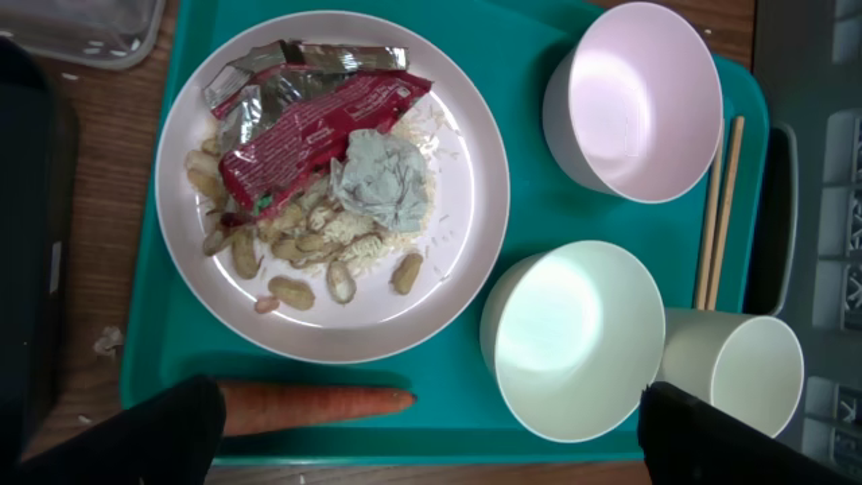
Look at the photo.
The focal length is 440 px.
**Question:** Would a coin placed midway between the cup and the orange carrot be on the left of the orange carrot in the photo?
**Answer:** no

**Question:** If the cup slid a bit rightward in the camera's view, would the room between it and the gripper become larger or smaller?
**Answer:** larger

**Question:** Which way should the orange carrot be pushed to move it toward the nearest side edge of the photo, left or right?
**Answer:** left

